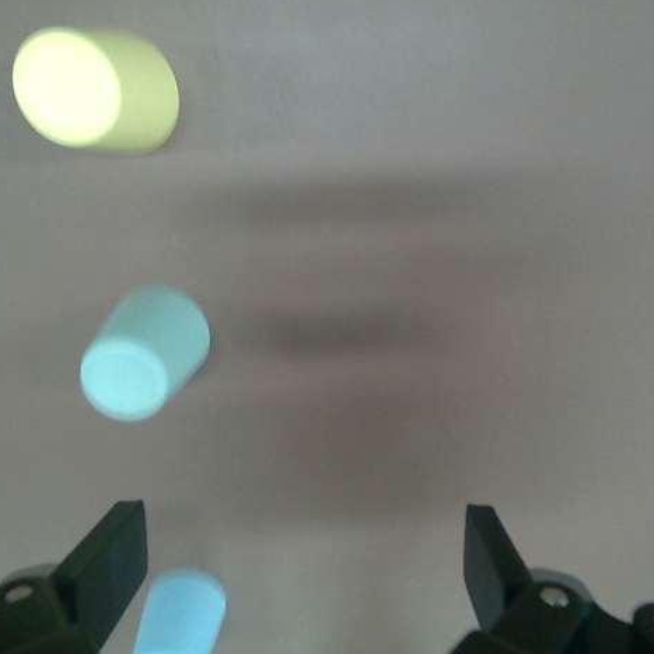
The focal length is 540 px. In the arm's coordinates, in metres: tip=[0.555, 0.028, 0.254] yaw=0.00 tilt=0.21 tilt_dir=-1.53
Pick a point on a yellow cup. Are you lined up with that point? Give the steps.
Yellow cup: at (95, 90)
Spot straight below the gripper: (324, 291)
Offset right in the picture ≈ -0.115 m
Offset up in the picture ≈ 0.135 m
Picture right, in the arm's axes = (cos(yaw), sin(yaw)) = (cos(0.00), sin(0.00)) = (1.000, 0.000)
Picture up, in the arm's axes = (-sin(yaw), cos(yaw)) = (0.000, 1.000)
Move = offset right · picture right + offset up · picture up = -0.115 · (1.000, 0.000) + 0.135 · (0.000, 1.000) = (-0.115, 0.135) m
Target = tip + move = (0.555, 0.028) + (-0.115, 0.135) = (0.440, 0.163) m
Length of the move = √((-0.115)² + 0.135²) = 0.177 m
Lined up (within 0.02 m)? 0.177 ≥ 0.02, so no
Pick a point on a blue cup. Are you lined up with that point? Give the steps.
Blue cup: at (149, 349)
Spot straight below the gripper: (324, 291)
Offset right in the picture ≈ -0.109 m
Offset up in the picture ≈ -0.013 m
Picture right, in the arm's axes = (cos(yaw), sin(yaw)) = (cos(0.00), sin(0.00)) = (1.000, 0.000)
Picture up, in the arm's axes = (-sin(yaw), cos(yaw)) = (0.000, 1.000)
Move = offset right · picture right + offset up · picture up = -0.109 · (1.000, 0.000) + (-0.013) · (0.000, 1.000) = (-0.109, -0.013) m
Target = tip + move = (0.555, 0.028) + (-0.109, -0.013) = (0.446, 0.015) m
Length of the move = √((-0.109)² + (-0.013)²) = 0.110 m
Lined up (within 0.02 m)? 0.110 ≥ 0.02, so no
